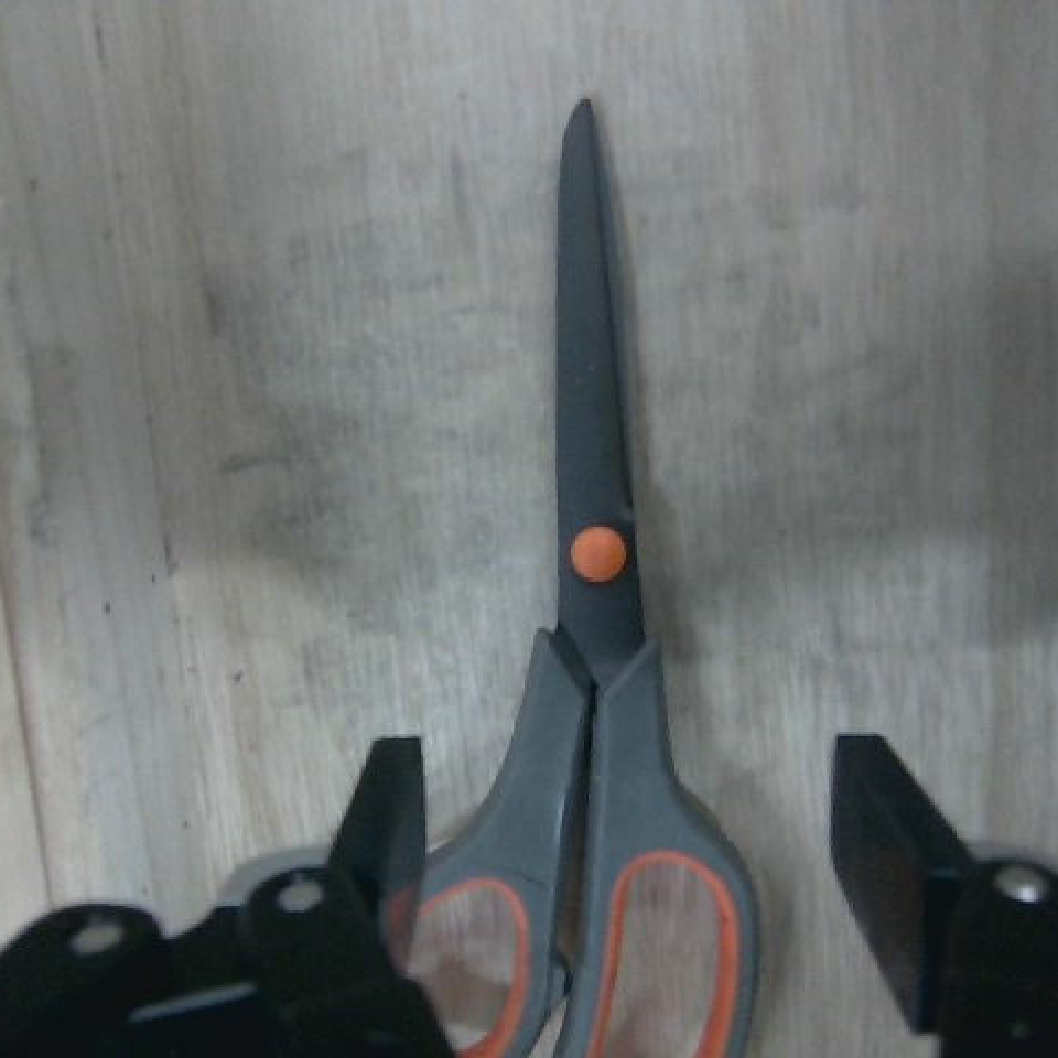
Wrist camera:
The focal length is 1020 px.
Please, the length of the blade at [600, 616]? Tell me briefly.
Maybe 10.2 cm.
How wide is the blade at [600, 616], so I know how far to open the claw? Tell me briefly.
Maybe 1.2 cm.
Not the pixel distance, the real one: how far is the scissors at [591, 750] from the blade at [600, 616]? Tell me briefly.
Just about 2.5 cm.
